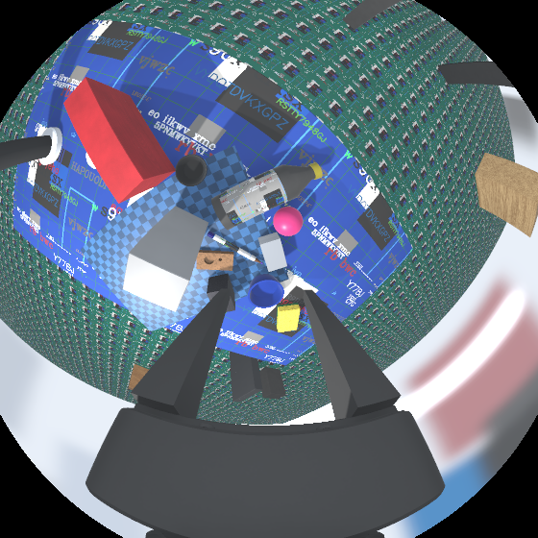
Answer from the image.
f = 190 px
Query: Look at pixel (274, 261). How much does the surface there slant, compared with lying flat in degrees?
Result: 0
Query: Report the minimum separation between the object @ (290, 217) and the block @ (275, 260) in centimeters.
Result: 0.8
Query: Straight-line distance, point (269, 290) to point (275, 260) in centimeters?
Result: 10.4
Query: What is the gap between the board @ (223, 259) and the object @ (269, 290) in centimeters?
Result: 5.2
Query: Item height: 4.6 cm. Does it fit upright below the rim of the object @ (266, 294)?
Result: No.
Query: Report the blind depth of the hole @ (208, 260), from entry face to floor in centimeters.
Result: 0.8
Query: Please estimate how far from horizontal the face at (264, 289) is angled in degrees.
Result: 0
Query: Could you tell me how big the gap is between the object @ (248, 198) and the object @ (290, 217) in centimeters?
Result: 1.1
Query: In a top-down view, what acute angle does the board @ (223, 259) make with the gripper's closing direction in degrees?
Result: 9
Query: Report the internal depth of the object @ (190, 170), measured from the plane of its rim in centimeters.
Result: 2.3
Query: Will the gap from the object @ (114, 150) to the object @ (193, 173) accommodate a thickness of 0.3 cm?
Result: Yes.
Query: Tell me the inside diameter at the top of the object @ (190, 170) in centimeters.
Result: 5.4
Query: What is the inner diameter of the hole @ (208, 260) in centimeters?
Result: 2.1
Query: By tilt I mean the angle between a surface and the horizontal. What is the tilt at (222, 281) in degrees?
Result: 90
